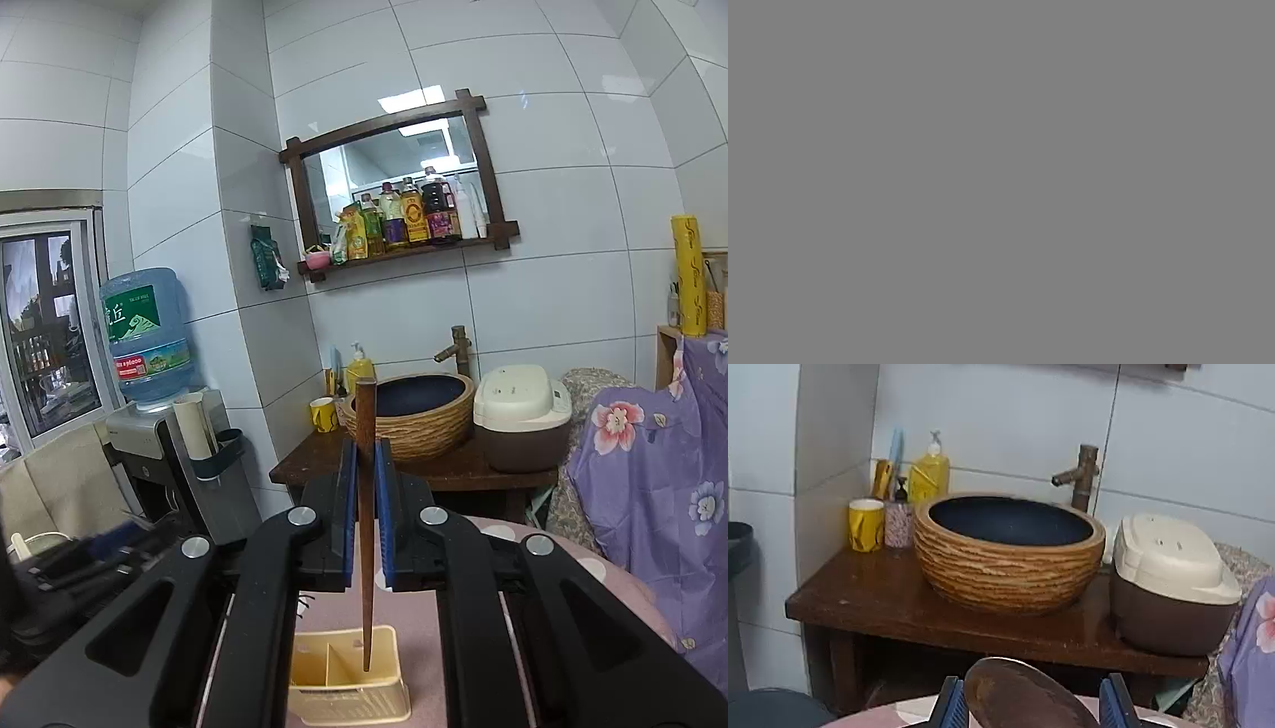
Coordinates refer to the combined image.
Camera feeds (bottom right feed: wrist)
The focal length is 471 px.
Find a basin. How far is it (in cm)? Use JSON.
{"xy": [1010, 552], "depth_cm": 77.9}
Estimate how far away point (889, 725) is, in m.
0.544
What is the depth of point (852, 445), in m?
1.011
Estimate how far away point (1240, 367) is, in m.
1.049
